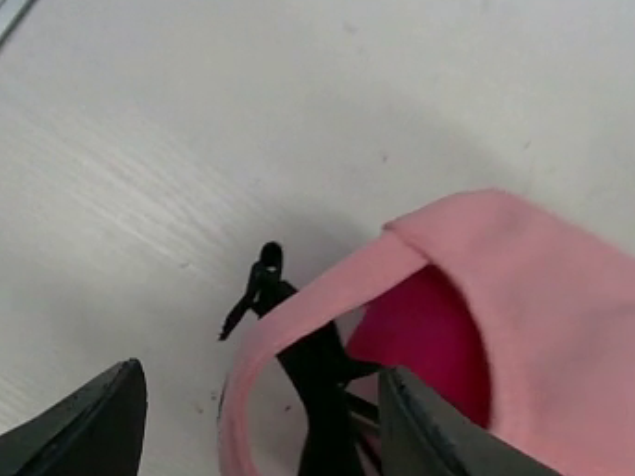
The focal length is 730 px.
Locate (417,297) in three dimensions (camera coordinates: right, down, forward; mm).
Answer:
(30, 18, 217)

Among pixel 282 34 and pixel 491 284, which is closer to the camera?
pixel 491 284

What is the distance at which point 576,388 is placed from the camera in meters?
0.19

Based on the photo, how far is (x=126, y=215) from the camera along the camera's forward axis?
37.6cm

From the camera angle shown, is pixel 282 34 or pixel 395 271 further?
pixel 282 34

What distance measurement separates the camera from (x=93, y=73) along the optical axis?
0.38 metres

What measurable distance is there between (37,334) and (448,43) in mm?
277

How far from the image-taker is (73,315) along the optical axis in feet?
1.21

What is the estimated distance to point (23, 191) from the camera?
36.3 cm

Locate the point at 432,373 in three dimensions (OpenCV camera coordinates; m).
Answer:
(0.032, 0.038, 0.204)

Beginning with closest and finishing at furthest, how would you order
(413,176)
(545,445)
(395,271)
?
1. (545,445)
2. (395,271)
3. (413,176)

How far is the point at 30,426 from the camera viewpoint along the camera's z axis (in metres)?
0.10

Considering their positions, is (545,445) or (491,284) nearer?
(545,445)

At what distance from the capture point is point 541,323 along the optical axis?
0.662 feet

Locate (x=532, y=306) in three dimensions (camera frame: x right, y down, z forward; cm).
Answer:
(6.0, 1.9, 20.6)

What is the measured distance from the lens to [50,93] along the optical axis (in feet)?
1.21

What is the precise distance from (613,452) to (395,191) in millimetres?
254

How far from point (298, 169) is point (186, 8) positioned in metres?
0.10

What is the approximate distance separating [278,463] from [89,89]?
0.22 metres

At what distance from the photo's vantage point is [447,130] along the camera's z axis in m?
0.43

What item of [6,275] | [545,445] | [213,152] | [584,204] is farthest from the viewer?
[584,204]

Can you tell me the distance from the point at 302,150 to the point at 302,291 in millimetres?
212

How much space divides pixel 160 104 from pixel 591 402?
10.77 inches
